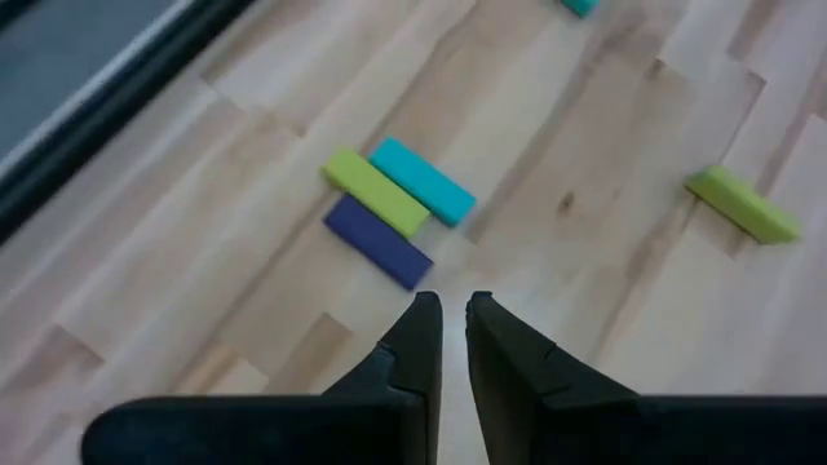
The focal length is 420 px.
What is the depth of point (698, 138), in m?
0.329
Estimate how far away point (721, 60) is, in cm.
34.7
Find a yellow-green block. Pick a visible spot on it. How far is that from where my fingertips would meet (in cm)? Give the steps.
Where the fingertips would meet: pixel (455, 309), depth ~ 11.0 cm
Yellow-green block: pixel (773, 226), depth ~ 29.6 cm
Forward = object depth - fingertip depth = 29.6 - 11.0 = 18.6 cm
Right of the fingertips ~ 24.5 cm
Down from the fingertips ~ -2.6 cm
Total distance = sqrt(forward**2 + right**2 + down**2) = sqrt(18.6**2 + 24.5**2 + (-2.6)**2) = 30.9 cm
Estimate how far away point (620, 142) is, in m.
0.321
